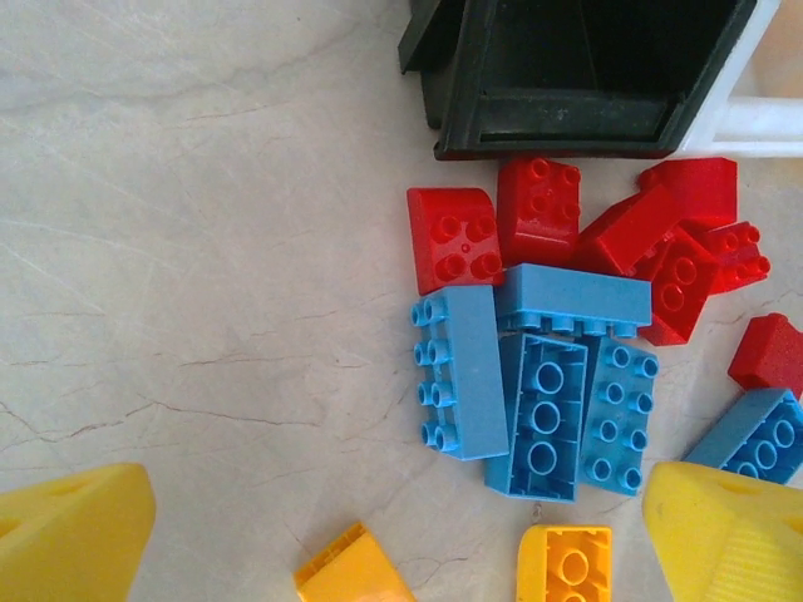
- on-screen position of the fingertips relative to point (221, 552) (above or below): Above
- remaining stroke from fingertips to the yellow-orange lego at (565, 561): 6.1 cm
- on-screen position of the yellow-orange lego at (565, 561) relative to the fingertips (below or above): Below
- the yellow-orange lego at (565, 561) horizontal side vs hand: Right
